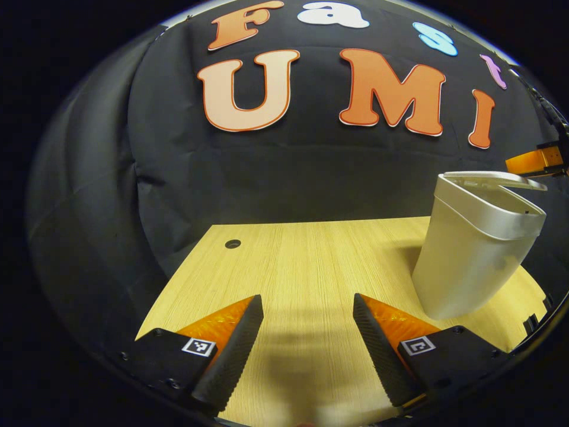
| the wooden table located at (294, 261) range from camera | 503 mm |
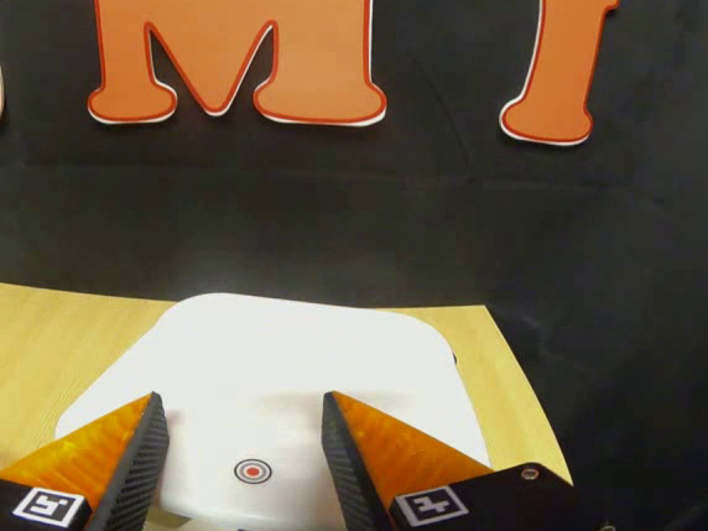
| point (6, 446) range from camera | 352 mm |
